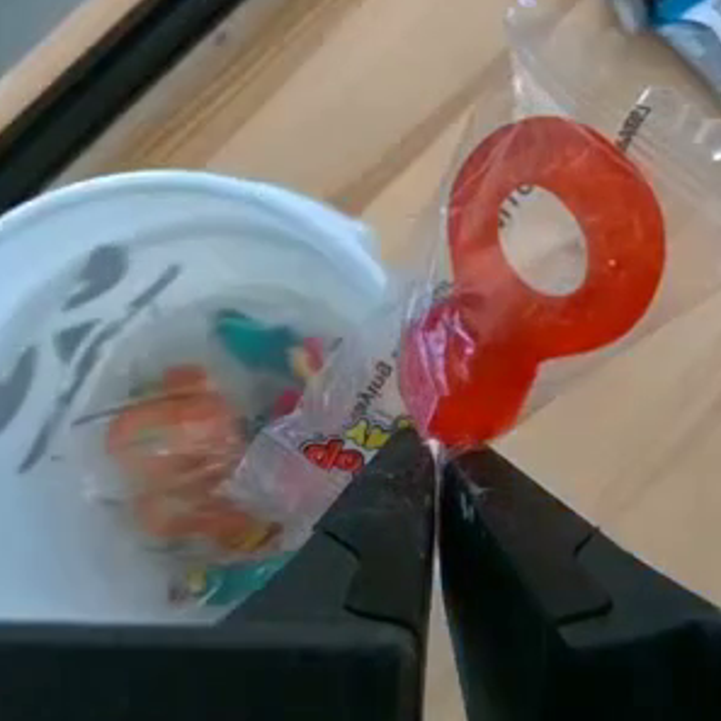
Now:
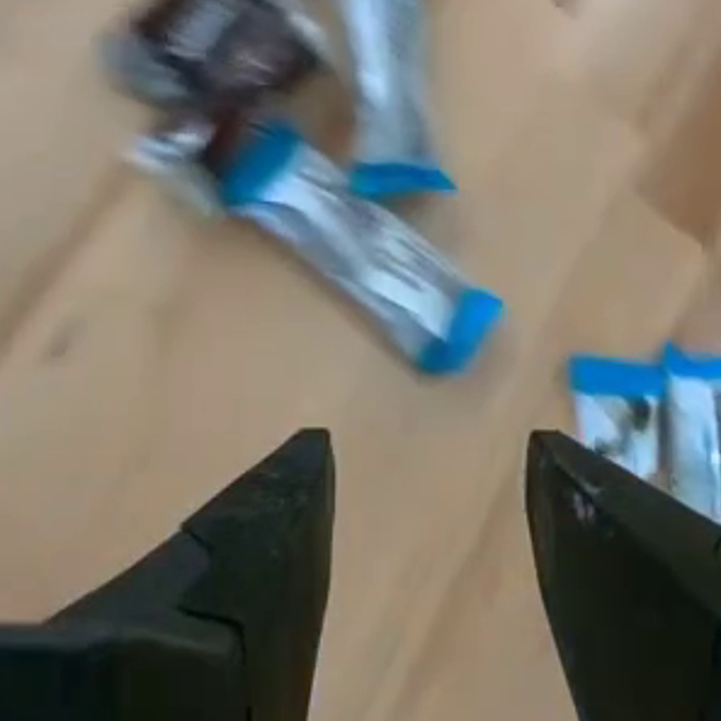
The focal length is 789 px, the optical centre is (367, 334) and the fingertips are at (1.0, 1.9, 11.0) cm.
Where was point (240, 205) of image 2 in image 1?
[660, 23]
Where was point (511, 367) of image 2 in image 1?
out of view
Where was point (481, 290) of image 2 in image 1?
out of view
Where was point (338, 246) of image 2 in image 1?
out of view
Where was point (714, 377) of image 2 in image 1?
out of view
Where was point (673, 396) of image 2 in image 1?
out of view
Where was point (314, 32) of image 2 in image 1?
out of view
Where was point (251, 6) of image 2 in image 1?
out of view
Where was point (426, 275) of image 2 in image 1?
out of view
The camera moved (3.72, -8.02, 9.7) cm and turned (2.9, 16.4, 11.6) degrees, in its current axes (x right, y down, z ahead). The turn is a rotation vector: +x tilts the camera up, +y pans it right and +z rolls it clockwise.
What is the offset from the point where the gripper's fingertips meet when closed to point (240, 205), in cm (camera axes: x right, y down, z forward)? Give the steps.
In image 1: (660, 23)
Lens distortion: small
Without the rotation = (660, 23) rotated by (-2.9, -16.4, -11.6) degrees = (362, 56)
Shift in y = 56 - 205 = -149 px
Pixels from centre = 56 - 334 = -278 px
Depth = (focal length * move down - pixels from centre * move ahead) / shift = (789 * (-8.02) - (-278) * 9.7) / (-149) = (-6327.78 - (-2696.6)) / (-149) = -3631.18 / (-149) = 24.4 cm
Right of the camera = (x - centre x) * depth / focal length = (240 - 367) * 24.4 / 789 = -3.9 cm
Down from the camera = (y - centre y) * depth / focal length = (205 - 334) * 24.4 / 789 = -4.0 cm
From the fingertips = (right, down, depth) - fingertips = (-3.9, -4.0, 24.4) - (1.0, 1.9, 11.0) = (-4.9, -5.9, 13.4) cm
Between the fingers? no
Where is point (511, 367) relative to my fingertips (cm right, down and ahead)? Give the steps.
In image 1: out of view, so can't triangulate
Depth by eye: about 26.1 cm
Right of the camera = (x - centre x) * depth / focal length = (511 - 367) * 26.1 / 789 = 4.8 cm
Down from the camera = (y - centre y) * depth / focal length = (367 - 334) * 26.1 / 789 = 1.1 cm
From the fingertips = (right, down, depth) - fingertips = (4.8, 1.1, 26.1) - (1.0, 1.9, 11.0) = (3.8, -0.8, 15.1) cm
Between the fingers? no
